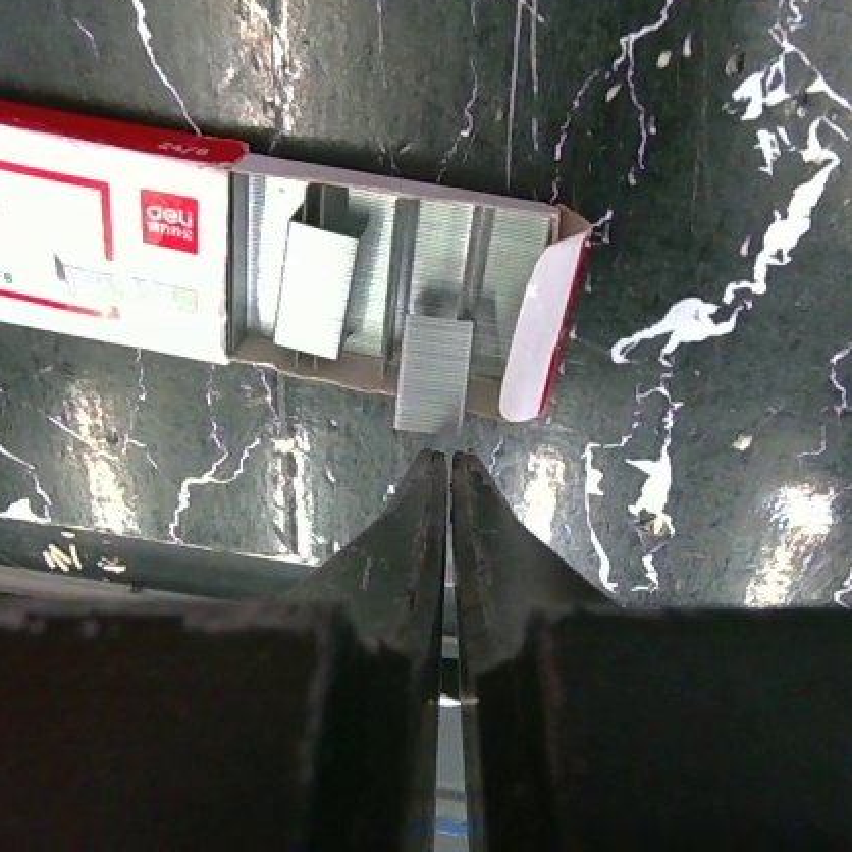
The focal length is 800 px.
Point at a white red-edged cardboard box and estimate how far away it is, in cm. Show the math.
Location: (25, 215)
Endpoints: (169, 352), (211, 138)
Size in the image = √((211 - 169)² + (352 - 138)²) = 218 px
Actual size ≈ 4.0 cm
Distance = focal length × actual size / size in the image = 800 × 4.0 / 218 = 14.7 cm
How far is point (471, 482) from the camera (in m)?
0.124
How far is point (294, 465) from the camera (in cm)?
17.5
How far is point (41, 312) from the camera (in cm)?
14.7
